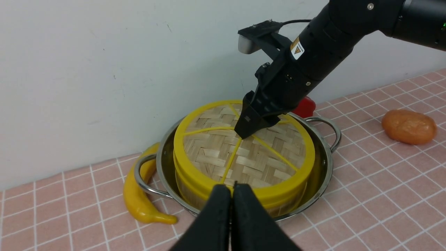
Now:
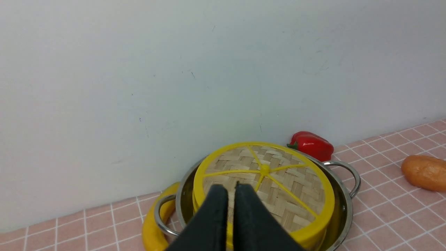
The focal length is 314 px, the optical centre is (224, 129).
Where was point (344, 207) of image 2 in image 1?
[324, 162]
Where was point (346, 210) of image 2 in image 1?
[326, 164]
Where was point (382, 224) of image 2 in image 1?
[361, 177]
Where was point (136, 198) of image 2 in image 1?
[116, 159]
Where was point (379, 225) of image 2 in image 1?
[358, 178]
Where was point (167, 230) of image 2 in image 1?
[148, 189]
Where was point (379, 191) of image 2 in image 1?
[359, 146]
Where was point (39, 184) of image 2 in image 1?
[11, 147]
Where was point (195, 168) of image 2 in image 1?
[174, 129]
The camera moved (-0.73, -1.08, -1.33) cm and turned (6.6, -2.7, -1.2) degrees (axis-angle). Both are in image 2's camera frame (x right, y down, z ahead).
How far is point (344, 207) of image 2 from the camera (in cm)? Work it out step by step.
In image 1: (324, 162)
Lens distortion: small
With the camera's turn undone = (324, 162) rotated by (-6.6, 2.7, 1.2) degrees = (342, 202)
Disparity in y = 202 - 207 = -5 px, too small to triangulate
Estimated depth: about 48.0 cm
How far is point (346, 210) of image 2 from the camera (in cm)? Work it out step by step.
In image 1: (326, 164)
Lens distortion: small
With the camera's turn undone = (326, 164) rotated by (-6.6, 2.7, 1.2) degrees = (344, 205)
Disparity in y = 205 - 210 = -5 px, too small to triangulate
Estimated depth: about 47.1 cm
